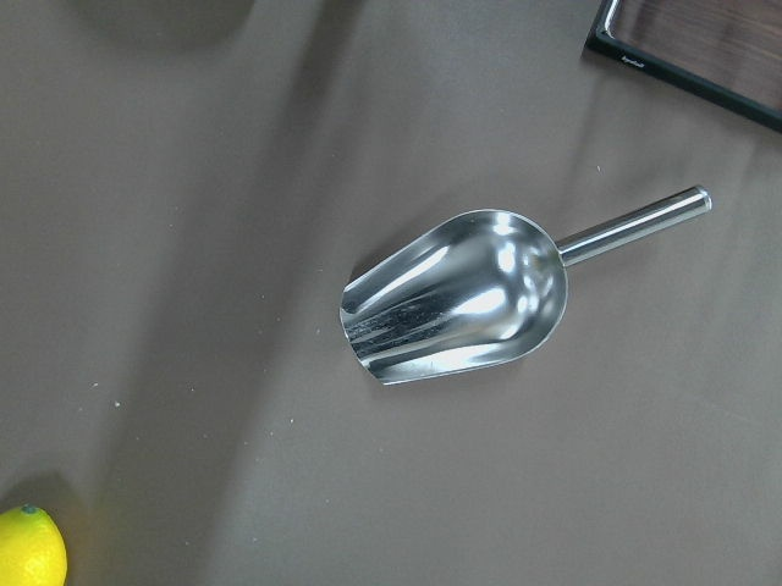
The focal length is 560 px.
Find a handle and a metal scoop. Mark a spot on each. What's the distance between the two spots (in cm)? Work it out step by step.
Handle: at (690, 202), depth ~ 34.0 cm
Metal scoop: at (471, 296), depth ~ 36.0 cm
Gap across the image ~ 14.2 cm
Depth gap = 36.0 - 34.0 = 2.0 cm
Total distance = sqrt(gap across the image**2 + depth gap**2) = sqrt(14.2**2 + 2.0**2) = 14.3 cm
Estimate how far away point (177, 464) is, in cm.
38.6
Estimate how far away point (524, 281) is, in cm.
35.7
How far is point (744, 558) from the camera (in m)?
0.408
